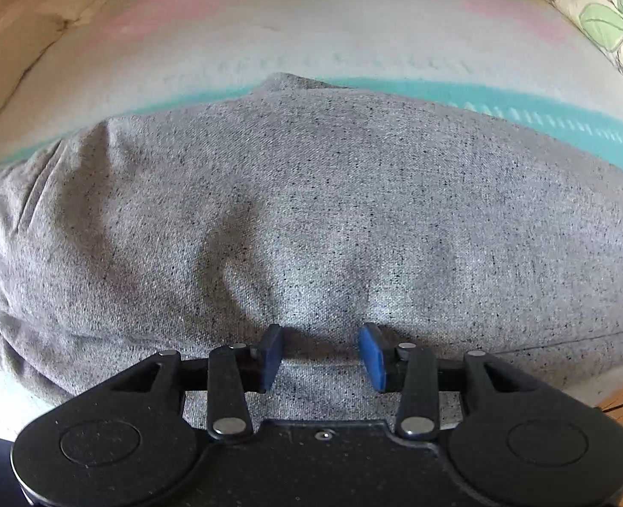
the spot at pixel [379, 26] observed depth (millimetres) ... 321
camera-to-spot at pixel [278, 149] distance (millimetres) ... 199
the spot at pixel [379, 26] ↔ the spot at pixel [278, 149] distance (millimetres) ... 269
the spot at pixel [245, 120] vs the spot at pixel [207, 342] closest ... spot at pixel [207, 342]
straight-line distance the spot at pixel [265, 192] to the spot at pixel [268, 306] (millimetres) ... 69
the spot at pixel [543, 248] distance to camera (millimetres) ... 163
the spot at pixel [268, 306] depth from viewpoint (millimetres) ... 161
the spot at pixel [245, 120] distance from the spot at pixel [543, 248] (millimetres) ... 218
